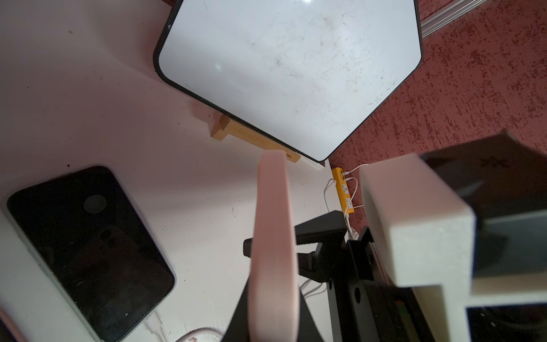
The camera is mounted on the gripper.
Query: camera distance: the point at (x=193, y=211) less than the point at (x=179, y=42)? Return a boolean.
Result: False
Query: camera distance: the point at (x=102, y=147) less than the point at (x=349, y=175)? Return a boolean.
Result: True
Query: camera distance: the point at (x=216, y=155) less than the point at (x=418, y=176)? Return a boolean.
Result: False
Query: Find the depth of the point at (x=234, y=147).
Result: Roughly 36.0 cm
